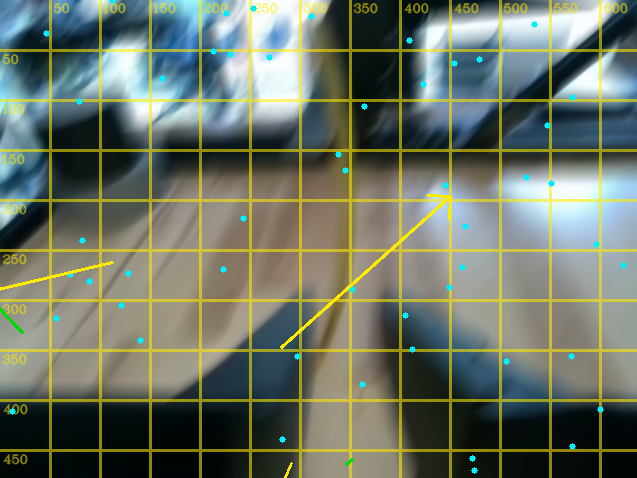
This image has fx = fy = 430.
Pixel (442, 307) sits 344 millimeters from the camera.
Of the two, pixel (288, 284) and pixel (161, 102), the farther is pixel (161, 102).
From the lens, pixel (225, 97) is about 2426 millimeters away.
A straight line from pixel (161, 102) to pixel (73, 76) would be 710 millimeters long.
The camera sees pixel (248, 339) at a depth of 77 millimeters.
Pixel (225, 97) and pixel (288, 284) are 2268 millimeters apart.
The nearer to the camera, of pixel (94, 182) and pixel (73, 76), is pixel (94, 182).
